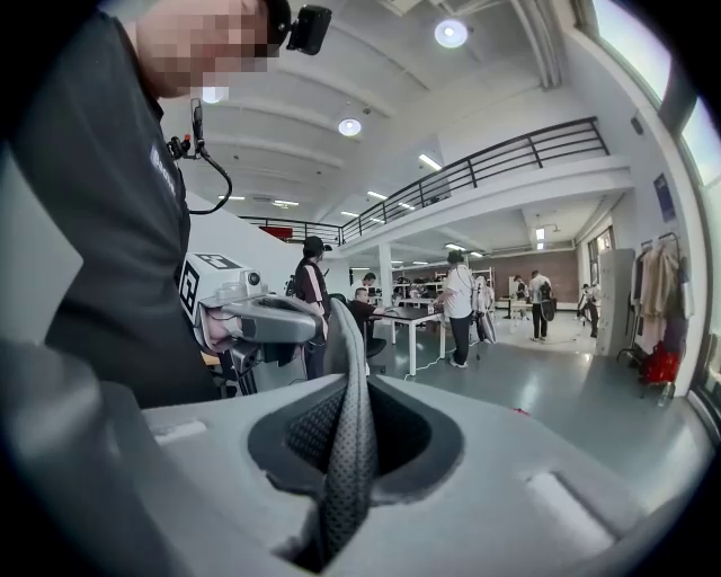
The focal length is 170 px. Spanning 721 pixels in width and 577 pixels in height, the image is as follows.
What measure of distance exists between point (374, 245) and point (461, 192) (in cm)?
263.0

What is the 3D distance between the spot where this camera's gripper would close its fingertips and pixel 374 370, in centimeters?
221.7

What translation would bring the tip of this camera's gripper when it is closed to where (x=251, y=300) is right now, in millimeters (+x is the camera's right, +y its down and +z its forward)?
(-126, -41, 72)

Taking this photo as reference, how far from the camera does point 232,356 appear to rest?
173mm

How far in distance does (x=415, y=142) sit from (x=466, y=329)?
15.468 feet

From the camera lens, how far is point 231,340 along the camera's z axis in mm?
175

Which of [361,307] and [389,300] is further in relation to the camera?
[389,300]

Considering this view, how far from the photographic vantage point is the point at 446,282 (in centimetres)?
199.7

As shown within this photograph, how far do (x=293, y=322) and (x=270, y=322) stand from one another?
0.024 m

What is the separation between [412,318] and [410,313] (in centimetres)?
31.4

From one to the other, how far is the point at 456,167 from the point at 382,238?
8.117 feet

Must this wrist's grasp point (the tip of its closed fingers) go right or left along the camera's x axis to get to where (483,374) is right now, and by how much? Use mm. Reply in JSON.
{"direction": "right", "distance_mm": 1475}

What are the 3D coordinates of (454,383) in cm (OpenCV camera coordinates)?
(101.0, 104.7, 162.4)

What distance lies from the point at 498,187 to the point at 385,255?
304.4cm

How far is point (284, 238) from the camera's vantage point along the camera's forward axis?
213.58 inches

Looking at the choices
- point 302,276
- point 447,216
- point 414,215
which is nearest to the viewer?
point 302,276

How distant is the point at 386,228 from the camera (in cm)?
424.9

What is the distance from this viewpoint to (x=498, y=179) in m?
2.201

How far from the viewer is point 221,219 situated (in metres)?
2.741

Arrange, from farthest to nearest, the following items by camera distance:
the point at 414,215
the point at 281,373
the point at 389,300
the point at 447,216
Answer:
the point at 389,300 → the point at 414,215 → the point at 447,216 → the point at 281,373

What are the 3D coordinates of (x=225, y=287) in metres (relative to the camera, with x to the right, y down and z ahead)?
(-0.161, -0.003, 0.165)

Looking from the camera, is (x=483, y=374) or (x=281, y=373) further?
(x=281, y=373)

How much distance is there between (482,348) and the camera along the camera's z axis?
98.43 inches

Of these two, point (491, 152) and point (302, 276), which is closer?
point (302, 276)

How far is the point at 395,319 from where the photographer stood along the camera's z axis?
2053 millimetres

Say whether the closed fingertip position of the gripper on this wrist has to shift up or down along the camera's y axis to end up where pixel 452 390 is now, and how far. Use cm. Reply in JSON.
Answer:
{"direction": "down", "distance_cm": 100.1}

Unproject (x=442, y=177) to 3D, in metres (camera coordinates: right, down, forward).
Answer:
(1.729, -2.504, 3.158)
